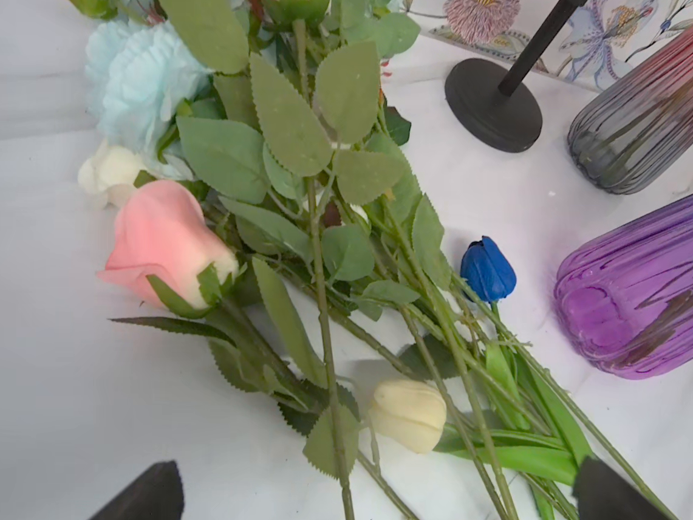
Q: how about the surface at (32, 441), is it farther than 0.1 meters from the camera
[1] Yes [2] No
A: 1
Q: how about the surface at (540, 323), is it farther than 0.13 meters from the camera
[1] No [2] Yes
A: 2
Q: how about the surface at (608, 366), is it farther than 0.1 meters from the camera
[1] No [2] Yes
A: 2
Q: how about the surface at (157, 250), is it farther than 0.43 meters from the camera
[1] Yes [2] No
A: 2
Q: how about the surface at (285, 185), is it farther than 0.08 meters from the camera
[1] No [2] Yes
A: 2
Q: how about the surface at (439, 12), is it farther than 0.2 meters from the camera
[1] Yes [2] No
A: 1
